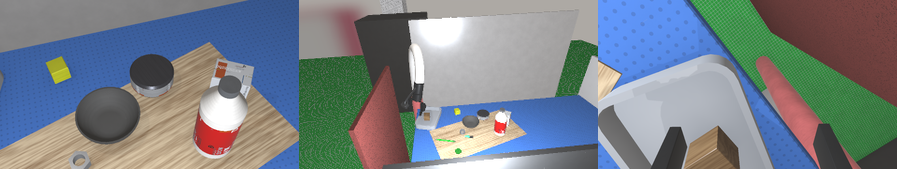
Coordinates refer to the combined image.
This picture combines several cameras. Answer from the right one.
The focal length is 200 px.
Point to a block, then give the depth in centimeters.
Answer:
(712, 155), 19.5 centimeters

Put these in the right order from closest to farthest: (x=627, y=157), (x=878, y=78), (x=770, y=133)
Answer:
(x=627, y=157), (x=770, y=133), (x=878, y=78)

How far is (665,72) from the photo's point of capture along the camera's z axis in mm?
187

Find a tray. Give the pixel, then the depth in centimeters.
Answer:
(683,107), 21.6 centimeters

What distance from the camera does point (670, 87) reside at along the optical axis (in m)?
0.207

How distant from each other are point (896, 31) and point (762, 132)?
17.3 cm

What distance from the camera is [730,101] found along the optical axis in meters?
0.219

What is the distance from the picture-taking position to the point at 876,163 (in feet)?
4.681

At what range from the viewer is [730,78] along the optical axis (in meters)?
0.180

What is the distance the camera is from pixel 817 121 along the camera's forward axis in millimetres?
512

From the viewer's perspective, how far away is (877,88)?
31.4 cm

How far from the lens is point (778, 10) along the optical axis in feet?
1.924

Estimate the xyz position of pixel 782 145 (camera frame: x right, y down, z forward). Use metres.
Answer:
(0.044, 0.075, 0.252)

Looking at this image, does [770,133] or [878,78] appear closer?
[770,133]

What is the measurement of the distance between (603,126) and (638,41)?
0.085 metres

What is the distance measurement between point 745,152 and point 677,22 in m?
0.163

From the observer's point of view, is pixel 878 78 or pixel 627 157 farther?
pixel 878 78

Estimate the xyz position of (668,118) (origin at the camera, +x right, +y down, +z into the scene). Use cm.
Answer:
(-8.5, 3.6, 21.9)
